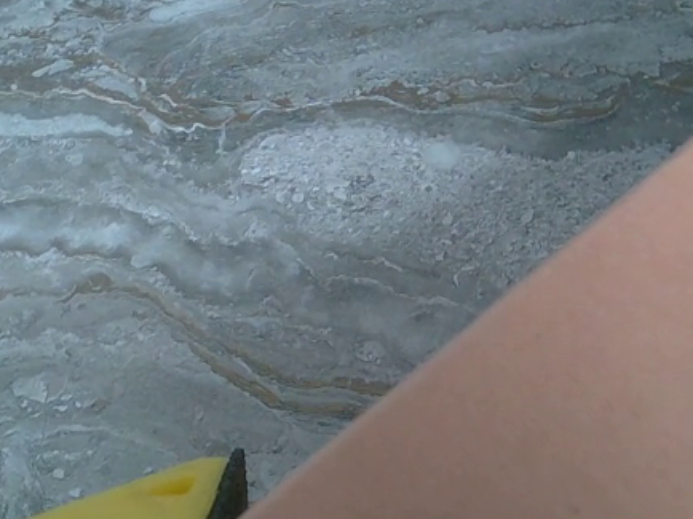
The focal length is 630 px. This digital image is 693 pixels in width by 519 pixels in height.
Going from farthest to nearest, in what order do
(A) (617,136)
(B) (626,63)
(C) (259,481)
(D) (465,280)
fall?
(B) (626,63) → (A) (617,136) → (D) (465,280) → (C) (259,481)

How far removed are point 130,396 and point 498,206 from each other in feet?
0.381

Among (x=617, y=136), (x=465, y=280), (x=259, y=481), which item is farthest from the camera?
(x=617, y=136)

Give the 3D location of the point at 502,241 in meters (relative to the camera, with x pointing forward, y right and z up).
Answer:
(0.180, 0.044, 0.005)

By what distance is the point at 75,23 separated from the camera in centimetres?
26.2

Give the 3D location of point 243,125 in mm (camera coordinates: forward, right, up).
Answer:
(216, -36, 47)

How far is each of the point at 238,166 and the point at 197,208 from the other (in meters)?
0.021

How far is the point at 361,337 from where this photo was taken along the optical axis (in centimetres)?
16.4

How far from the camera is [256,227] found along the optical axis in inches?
7.40

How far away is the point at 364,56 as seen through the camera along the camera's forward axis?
0.235m

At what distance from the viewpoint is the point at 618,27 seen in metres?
0.236

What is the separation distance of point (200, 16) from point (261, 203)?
0.369ft

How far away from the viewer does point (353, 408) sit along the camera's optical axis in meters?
0.152

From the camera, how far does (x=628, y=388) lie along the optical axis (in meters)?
0.055

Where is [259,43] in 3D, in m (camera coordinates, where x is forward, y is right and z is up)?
(0.244, -0.034, 0.085)

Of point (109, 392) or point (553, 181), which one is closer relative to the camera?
point (109, 392)

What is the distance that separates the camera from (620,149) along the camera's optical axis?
0.199m

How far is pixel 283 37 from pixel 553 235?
0.133 meters

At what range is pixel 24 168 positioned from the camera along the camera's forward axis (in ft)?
0.688

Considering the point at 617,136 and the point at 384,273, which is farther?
the point at 617,136

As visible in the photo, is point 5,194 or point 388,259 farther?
point 5,194

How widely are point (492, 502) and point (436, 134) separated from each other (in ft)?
0.546
